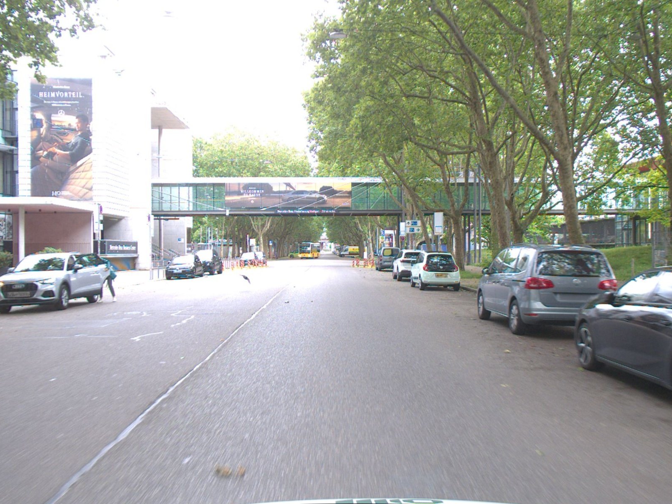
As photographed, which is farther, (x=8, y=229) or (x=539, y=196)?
(x=539, y=196)

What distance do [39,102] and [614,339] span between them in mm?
50470

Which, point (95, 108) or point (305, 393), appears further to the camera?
point (95, 108)

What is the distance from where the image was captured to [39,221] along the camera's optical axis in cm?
4963

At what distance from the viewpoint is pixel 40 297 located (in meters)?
18.6

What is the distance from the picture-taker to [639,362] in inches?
304

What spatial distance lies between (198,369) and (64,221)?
4475 cm

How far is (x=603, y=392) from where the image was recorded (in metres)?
7.59

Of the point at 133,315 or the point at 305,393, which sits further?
the point at 133,315

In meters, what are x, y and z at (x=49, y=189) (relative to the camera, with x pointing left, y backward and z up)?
(21.06, -50.51, 4.38)

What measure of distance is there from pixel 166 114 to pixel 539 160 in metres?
34.2

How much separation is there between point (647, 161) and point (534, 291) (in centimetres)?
3542

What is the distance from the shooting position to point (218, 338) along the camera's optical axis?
1205cm

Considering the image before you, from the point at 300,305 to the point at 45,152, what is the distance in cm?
3839

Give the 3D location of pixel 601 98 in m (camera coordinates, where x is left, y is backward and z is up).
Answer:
(-15.18, -38.34, 8.38)

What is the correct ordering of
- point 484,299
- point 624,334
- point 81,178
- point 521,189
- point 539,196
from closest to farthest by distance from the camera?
point 624,334 → point 484,299 → point 81,178 → point 521,189 → point 539,196

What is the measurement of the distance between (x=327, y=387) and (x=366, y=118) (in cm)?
2379

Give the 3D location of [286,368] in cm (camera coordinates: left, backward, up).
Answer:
(65, -884, -144)

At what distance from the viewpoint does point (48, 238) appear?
49615 millimetres

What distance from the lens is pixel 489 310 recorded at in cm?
1571

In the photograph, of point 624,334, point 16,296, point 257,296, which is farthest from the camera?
point 257,296

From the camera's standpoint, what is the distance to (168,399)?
6.98 m

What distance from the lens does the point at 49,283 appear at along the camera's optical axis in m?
19.0
